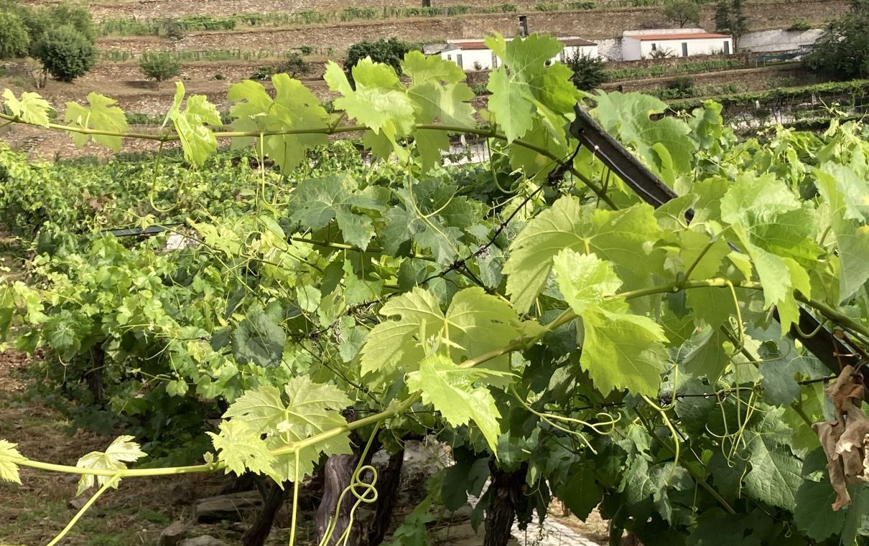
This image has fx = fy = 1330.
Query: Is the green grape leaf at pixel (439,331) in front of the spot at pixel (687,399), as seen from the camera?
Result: yes
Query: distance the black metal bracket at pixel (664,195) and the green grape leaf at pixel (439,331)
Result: 0.24 m
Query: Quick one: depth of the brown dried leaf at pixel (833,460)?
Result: 1.17 m
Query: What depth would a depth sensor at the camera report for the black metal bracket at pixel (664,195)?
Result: 1.21 m
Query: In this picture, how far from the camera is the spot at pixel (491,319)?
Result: 1.18 m
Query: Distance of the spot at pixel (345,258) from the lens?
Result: 1.53 m
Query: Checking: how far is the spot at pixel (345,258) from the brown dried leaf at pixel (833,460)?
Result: 0.61 m
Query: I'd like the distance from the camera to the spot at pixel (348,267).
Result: 1.53 m
